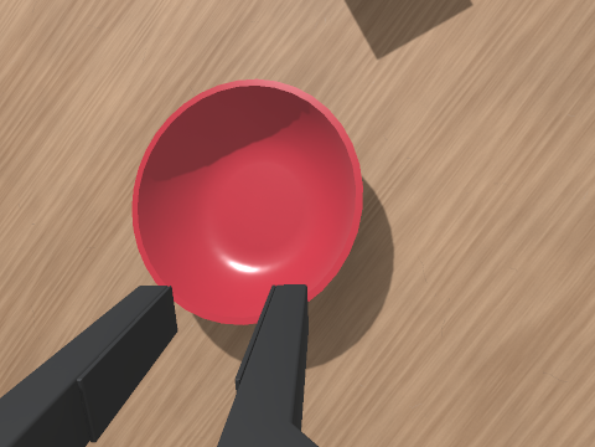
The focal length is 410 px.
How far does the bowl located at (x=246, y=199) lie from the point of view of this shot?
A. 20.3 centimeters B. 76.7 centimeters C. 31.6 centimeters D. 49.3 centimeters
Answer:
A
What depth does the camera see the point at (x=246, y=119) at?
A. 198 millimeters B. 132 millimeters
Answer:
A
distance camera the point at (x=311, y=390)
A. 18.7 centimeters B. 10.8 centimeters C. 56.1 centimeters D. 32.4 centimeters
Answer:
A
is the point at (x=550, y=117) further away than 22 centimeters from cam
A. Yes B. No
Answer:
B
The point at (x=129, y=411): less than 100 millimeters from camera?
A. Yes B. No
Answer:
B
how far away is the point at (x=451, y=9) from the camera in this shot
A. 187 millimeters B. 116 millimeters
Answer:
A
